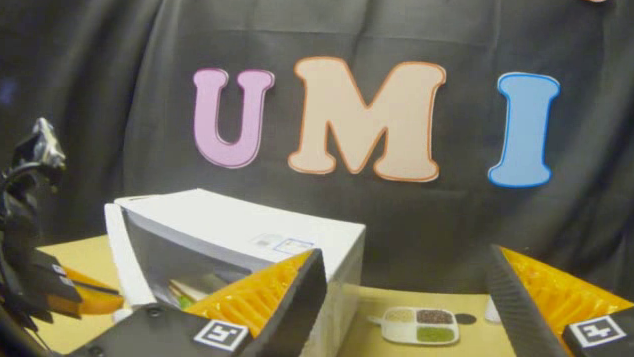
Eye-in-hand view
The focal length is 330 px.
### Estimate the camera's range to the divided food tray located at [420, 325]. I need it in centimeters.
About 60.5 centimeters from the camera.

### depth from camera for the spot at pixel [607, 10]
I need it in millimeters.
437 millimeters or so.

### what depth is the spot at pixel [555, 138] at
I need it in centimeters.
Close to 57.9 centimeters.

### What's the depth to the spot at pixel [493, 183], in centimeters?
I'd say 65.5 centimeters.

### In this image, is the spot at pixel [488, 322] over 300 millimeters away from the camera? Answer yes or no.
Yes.

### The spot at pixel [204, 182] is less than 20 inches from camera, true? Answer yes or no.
No.

